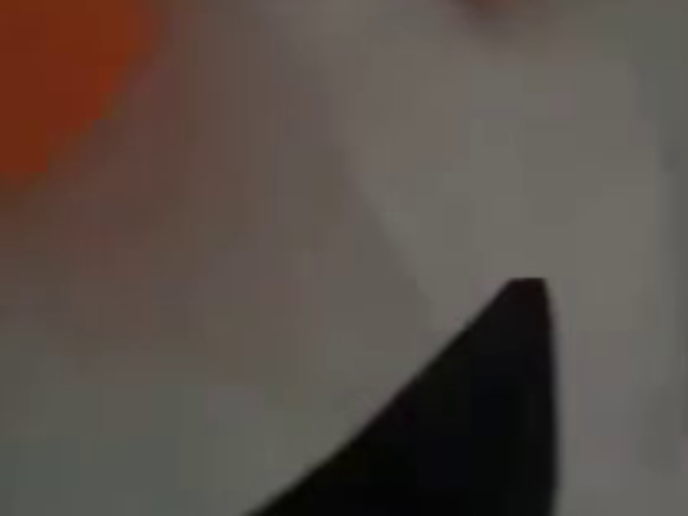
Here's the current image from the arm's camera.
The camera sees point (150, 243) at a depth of 32.3 cm.
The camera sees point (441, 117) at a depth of 28.7 cm.
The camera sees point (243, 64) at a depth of 33.5 cm.
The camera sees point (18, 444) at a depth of 31.7 cm.
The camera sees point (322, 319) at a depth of 28.1 cm.
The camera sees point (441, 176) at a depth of 27.9 cm.
